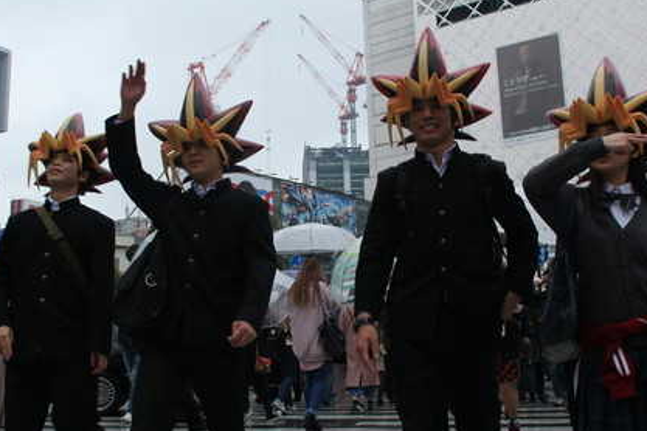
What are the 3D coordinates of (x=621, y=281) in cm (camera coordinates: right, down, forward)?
(110, 24, 292)

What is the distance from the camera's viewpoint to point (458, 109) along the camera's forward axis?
3.42 metres

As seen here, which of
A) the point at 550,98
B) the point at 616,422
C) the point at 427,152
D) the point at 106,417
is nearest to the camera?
the point at 616,422

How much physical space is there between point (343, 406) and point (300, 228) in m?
3.91

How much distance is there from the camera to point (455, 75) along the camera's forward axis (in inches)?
141

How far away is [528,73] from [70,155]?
64.3 metres

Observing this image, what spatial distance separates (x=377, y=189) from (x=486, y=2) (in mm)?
72168

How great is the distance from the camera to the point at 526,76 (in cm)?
6455

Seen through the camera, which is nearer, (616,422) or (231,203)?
(616,422)

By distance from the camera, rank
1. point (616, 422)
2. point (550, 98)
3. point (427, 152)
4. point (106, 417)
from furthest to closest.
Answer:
1. point (550, 98)
2. point (106, 417)
3. point (427, 152)
4. point (616, 422)

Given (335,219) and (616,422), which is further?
(335,219)

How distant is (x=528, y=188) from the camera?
3.05 meters

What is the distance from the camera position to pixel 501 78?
6527 centimetres

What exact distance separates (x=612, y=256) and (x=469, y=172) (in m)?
0.64

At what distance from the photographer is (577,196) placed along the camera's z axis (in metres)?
3.14

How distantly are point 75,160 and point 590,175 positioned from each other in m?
2.48

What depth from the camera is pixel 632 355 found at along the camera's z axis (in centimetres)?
285

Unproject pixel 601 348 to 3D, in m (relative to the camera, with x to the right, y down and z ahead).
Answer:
(1.02, 0.49, 2.90)

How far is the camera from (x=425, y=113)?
3.39 m

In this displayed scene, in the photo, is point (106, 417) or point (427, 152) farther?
point (106, 417)

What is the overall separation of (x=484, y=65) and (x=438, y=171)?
0.68 meters

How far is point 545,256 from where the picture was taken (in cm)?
2104

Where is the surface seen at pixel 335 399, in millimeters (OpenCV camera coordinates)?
(187, 2786, 11886)
